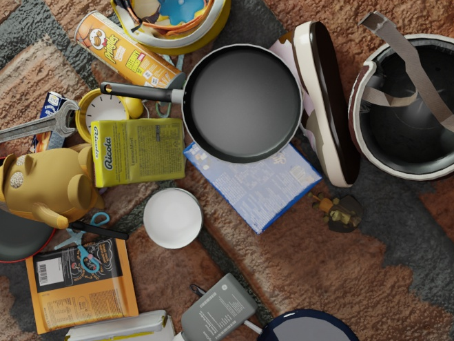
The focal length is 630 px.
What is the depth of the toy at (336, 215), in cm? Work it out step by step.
Opposite edges: (312, 206), (361, 206)
Physical size across the view ≈ 8.7 cm
Size in pixels = 361 - 312 = 49 px
Distance = focal length × physical size / size in pixels = 630 × 8.7 / 49 = 111.9 cm
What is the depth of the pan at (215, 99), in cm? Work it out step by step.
Opposite edges: (102, 93), (262, 47)
Physical size across the view ≈ 29.1 cm
Size in pixels = √((262 - 102)² + (93 - 47)²) = 166 px
Distance = focal length × physical size / size in pixels = 630 × 29.1 / 166 = 110.4 cm
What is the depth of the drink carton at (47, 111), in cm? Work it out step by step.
Opposite edges: (55, 92), (37, 152)
Physical size across the view ≈ 12.5 cm
Size in pixels = √((55 - 37)² + (152 - 92)²) = 63 px
Distance = focal length × physical size / size in pixels = 630 × 12.5 / 63 = 125.0 cm
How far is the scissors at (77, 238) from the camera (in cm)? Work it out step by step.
Opposite edges: (109, 216), (79, 262)
Physical size across the view ≈ 10.9 cm
Size in pixels = √((109 - 79)² + (262 - 216)²) = 55 px
Distance = focal length × physical size / size in pixels = 630 × 10.9 / 55 = 124.9 cm
